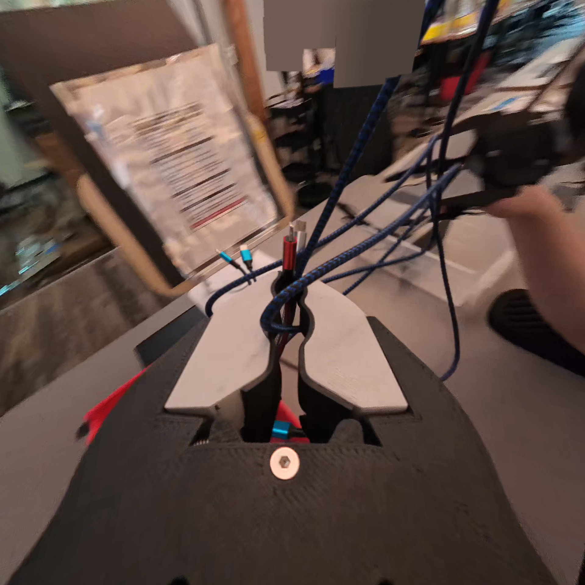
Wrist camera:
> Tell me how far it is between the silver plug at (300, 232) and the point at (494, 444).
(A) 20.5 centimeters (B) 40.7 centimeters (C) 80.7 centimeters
B
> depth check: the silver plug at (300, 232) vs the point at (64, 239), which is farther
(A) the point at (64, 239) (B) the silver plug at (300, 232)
A
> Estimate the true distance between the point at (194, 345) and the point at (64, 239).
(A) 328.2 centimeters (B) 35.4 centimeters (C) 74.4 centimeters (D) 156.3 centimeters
A
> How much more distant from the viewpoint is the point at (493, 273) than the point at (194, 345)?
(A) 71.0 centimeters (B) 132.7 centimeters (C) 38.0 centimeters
C
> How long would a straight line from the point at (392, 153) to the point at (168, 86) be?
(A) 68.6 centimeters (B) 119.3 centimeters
B
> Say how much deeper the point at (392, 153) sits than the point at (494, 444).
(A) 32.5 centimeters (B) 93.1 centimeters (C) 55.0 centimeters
B
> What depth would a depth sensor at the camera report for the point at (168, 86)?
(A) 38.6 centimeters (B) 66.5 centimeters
A
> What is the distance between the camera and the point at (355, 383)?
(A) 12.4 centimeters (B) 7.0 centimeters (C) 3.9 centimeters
B
